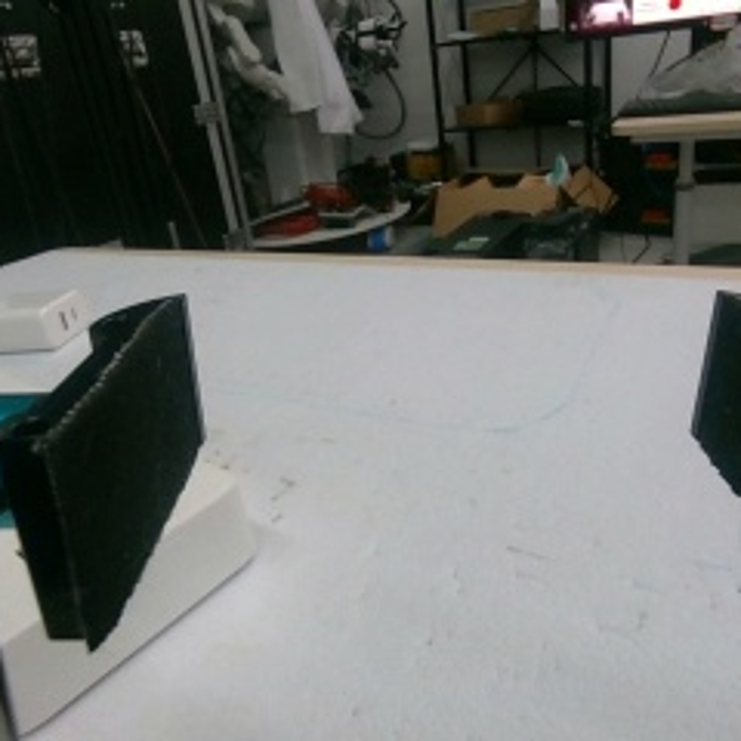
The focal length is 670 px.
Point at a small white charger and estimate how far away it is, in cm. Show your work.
Position in the image: (32, 322)
Opposite edges: (30, 293), (34, 349)
Apparent size = √((34 - 30)² + (349 - 293)²) = 56 px
Physical size ≈ 3.8 cm
Depth = focal length × physical size / apparent size = 670 × 3.8 / 56 = 45.5 cm
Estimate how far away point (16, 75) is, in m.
1.560
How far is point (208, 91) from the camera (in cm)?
254.4
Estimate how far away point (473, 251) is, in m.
1.664
